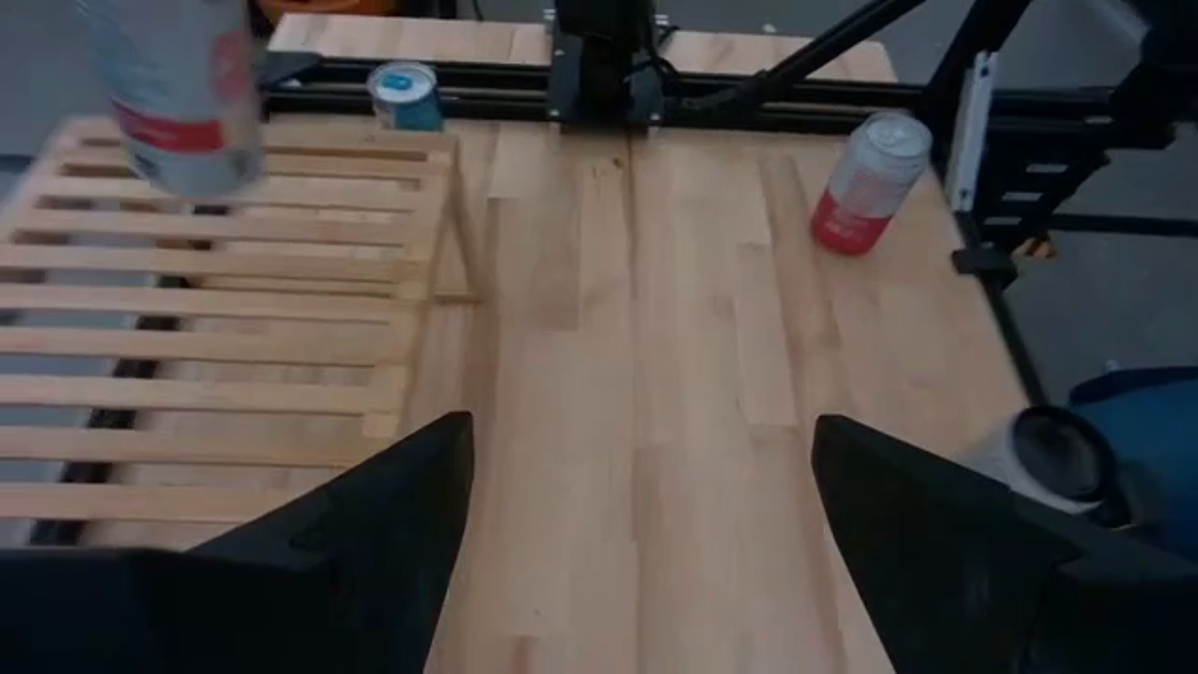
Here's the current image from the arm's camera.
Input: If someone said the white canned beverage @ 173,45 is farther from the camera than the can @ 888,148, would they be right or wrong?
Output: wrong
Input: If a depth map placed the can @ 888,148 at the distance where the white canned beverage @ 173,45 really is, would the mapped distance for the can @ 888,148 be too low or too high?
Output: too low
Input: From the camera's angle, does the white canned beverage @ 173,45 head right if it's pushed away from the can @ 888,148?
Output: no
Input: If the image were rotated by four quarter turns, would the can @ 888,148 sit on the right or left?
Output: right
